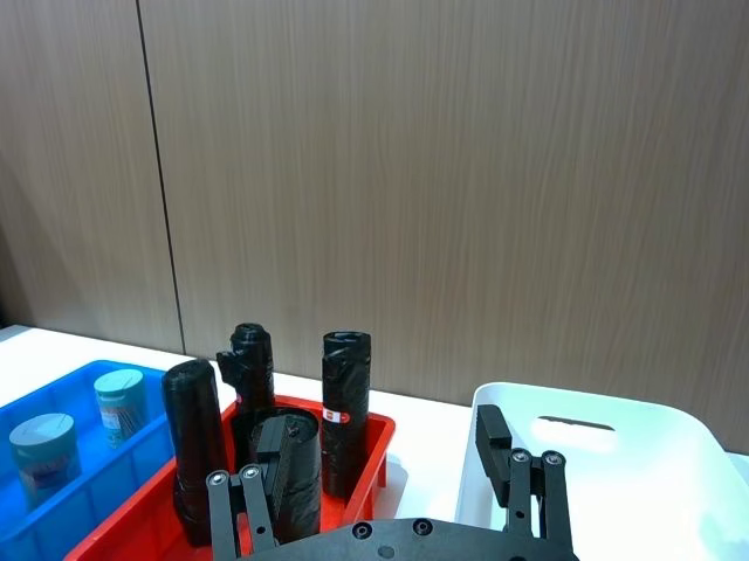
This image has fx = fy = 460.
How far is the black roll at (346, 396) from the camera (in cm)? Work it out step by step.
Actual size ≈ 16.5 cm
Edge pixels: (346, 332), (346, 499)
Size in pixels = 499 - 332 = 167 px
Depth = focal length × actual size / size in pixels = 460 × 16.5 / 167 = 45.4 cm
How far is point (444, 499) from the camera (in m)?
0.459
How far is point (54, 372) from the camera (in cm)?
68.7
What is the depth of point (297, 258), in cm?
63.3
